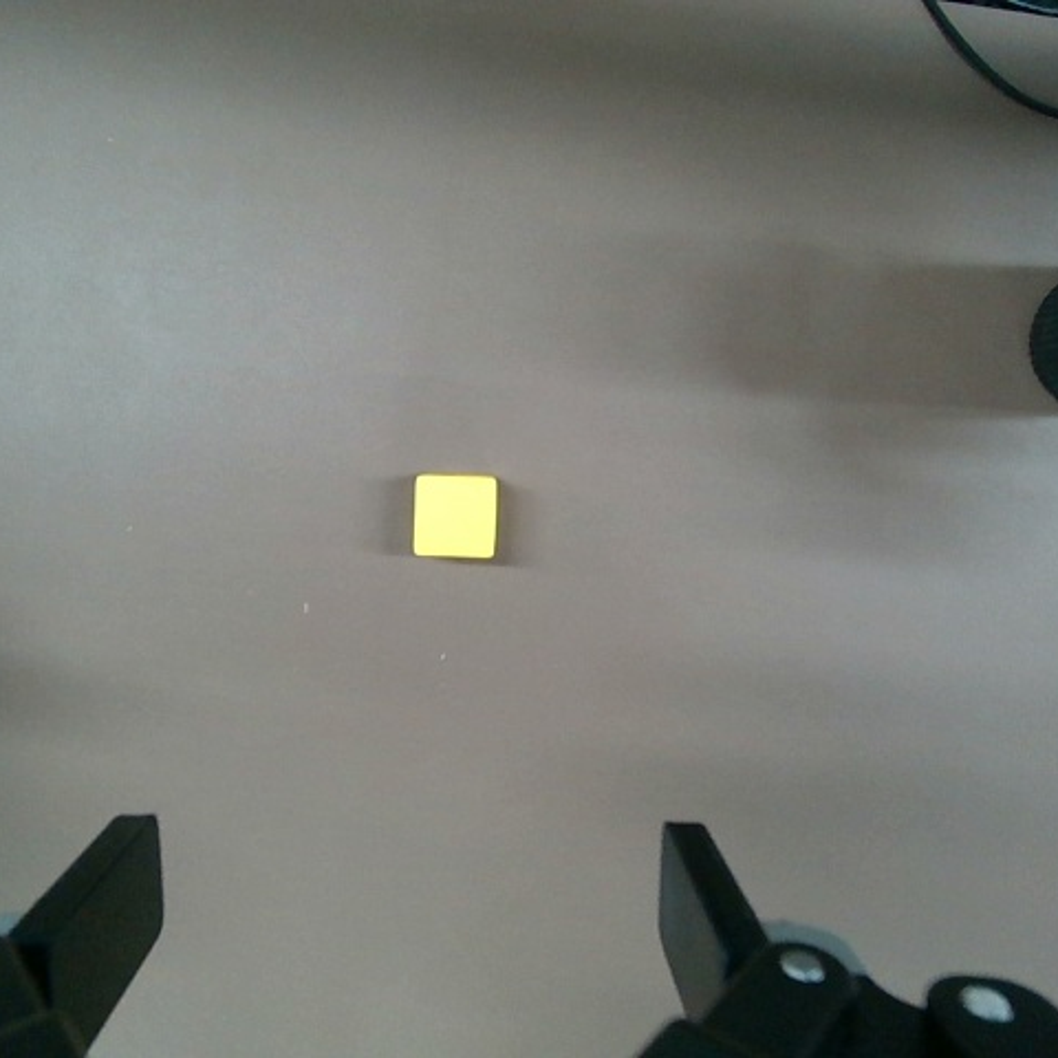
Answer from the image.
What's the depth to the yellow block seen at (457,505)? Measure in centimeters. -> 52.2
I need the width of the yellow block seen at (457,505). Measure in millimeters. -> 50
